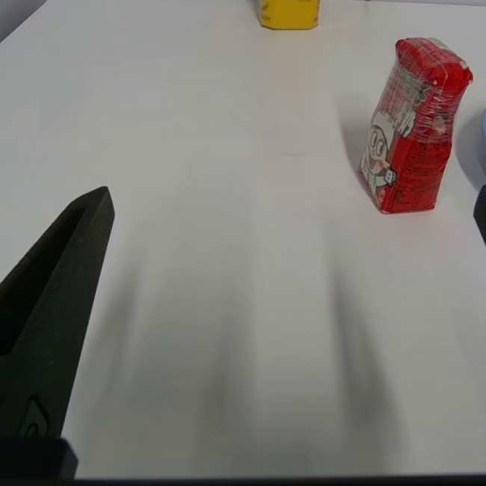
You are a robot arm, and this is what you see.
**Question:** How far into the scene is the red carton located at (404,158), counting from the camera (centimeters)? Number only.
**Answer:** 25.5

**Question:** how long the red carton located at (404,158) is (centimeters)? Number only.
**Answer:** 9.5

